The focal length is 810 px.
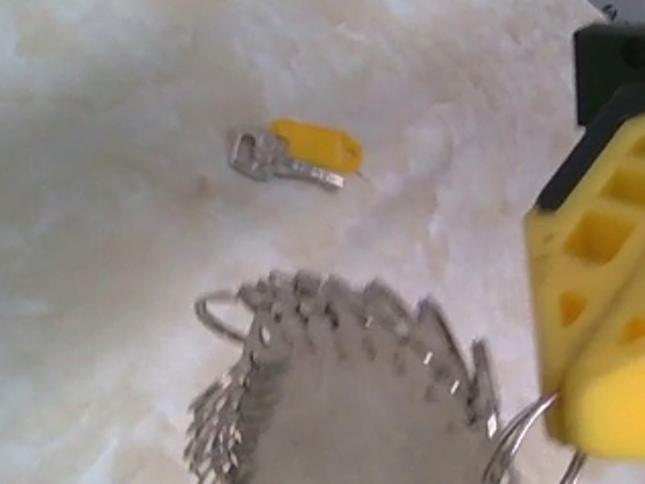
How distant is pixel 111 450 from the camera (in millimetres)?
269

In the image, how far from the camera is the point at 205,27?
0.39m

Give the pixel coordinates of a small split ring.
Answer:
[535, 462]

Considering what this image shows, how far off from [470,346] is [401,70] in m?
0.16

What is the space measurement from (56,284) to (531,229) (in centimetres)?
20.1

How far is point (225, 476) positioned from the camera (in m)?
0.28

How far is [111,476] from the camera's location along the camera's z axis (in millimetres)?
265

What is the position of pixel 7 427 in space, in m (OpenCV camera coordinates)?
(-0.096, 0.057, 0.259)

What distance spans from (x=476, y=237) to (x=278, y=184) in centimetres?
10.7

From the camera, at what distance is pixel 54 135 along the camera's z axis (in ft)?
1.05

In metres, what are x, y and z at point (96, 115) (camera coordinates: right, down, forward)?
(-0.088, -0.050, 0.333)

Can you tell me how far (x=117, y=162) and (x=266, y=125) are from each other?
7.4cm

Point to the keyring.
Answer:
(331, 364)

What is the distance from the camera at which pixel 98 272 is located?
0.30m

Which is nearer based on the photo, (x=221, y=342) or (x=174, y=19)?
(x=221, y=342)

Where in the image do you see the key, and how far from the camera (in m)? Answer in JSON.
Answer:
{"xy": [299, 148], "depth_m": 0.367}

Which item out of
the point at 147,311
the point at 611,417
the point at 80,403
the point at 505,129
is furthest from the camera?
the point at 505,129

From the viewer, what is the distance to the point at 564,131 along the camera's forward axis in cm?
48.5

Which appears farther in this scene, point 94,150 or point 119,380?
point 94,150

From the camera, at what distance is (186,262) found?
0.32 meters
